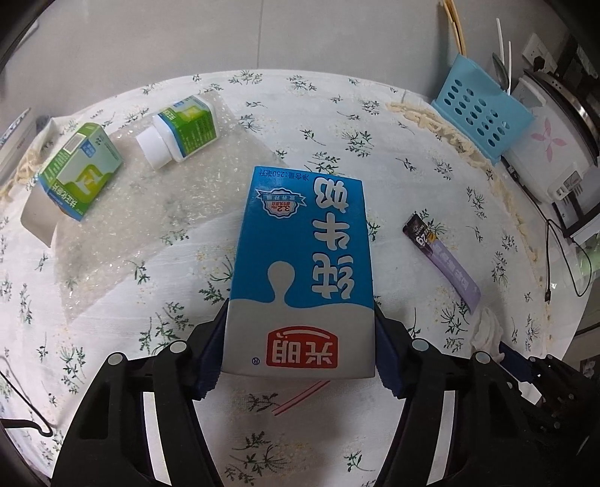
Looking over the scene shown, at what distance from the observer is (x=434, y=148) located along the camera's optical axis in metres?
0.245

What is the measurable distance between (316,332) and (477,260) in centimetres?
19.7

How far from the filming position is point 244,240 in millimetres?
102

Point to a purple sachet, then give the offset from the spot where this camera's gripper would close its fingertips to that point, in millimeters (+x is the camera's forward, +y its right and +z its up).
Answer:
(443, 259), offset (39, 124, 24)

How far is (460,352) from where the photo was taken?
14.0cm

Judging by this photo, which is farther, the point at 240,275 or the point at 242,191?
the point at 242,191

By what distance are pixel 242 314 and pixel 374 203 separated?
0.479 feet

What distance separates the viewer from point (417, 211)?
19.2 centimetres

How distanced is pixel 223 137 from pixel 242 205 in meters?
0.082

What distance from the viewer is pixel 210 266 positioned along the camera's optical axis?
145 mm

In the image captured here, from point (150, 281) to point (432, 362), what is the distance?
0.165 meters

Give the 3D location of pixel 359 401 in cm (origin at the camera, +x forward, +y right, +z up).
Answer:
(12.1, 4.0, -10.1)

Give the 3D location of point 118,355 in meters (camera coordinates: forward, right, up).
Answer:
(0.061, -0.069, -0.042)

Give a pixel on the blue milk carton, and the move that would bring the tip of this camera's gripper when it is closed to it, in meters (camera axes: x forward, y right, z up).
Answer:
[304, 262], offset (-0.029, 0.003, 0.027)

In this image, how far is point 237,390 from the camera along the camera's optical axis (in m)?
0.115

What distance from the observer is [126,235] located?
0.144m

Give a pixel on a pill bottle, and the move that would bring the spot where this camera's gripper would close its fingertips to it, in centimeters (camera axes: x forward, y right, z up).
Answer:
[184, 131], offset (1.7, -8.8, 12.3)

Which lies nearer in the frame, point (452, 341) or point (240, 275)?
point (240, 275)

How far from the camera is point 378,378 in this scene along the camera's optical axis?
0.421 ft

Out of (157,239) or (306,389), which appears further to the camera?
(157,239)
